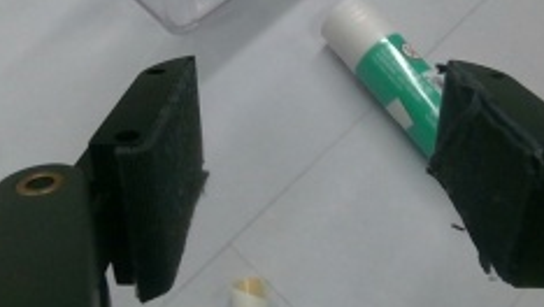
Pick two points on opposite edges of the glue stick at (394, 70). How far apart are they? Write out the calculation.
Actual size ≈ 2.4 cm
Opposite edges: (373, 89), (417, 51)
Size in the image = √((417 - 373)² + (89 - 51)²) = 58 px
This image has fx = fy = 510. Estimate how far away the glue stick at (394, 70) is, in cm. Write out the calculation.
Depth = focal length × actual size / size in the image = 510 × 2.4 / 58 = 21.1 cm
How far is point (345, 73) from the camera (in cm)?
23.0
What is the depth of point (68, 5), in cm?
23.8
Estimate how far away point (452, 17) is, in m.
0.248
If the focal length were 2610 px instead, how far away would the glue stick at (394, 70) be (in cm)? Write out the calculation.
Depth = focal length × actual size / size in the image = 2610 × 2.4 / 58 = 108.0 cm
